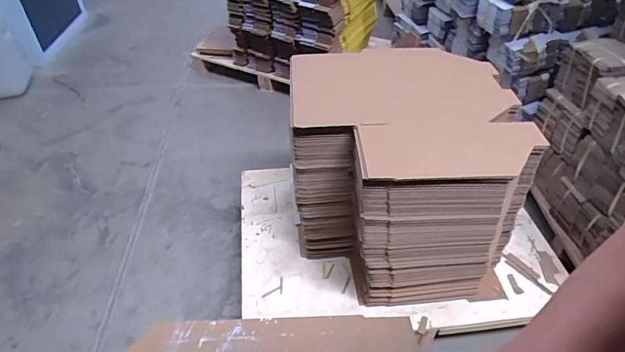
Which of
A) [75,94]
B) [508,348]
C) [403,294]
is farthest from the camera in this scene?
[75,94]

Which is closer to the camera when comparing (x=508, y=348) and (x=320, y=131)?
(x=508, y=348)

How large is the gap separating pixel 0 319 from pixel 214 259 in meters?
0.68

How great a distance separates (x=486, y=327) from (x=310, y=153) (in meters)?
0.72

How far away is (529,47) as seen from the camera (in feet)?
5.25

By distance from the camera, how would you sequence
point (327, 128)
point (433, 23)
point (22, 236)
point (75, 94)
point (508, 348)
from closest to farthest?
1. point (508, 348)
2. point (327, 128)
3. point (22, 236)
4. point (433, 23)
5. point (75, 94)

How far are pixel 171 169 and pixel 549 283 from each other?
60.58 inches

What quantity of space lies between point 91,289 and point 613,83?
1.82 meters

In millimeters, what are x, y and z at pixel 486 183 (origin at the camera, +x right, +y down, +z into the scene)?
(377, 16, 923)

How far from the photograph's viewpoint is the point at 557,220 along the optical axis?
4.985ft

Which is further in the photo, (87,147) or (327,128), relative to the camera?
(87,147)

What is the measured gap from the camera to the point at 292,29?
206.3 cm

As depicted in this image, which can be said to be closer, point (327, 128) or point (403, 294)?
point (327, 128)

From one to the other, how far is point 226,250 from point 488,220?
37.47 inches

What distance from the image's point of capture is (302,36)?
2.07m

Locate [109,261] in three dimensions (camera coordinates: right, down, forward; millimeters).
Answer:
(-728, 305, 1530)

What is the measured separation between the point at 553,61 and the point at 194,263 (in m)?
1.55

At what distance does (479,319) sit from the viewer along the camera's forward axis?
48.52 inches

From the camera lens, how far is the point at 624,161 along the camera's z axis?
1.19 meters

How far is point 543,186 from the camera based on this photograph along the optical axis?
1.62 meters

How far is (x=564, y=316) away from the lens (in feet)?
1.08

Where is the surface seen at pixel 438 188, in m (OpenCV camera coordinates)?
(0.274, 0.027, 0.927)

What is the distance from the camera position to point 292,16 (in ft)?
6.66
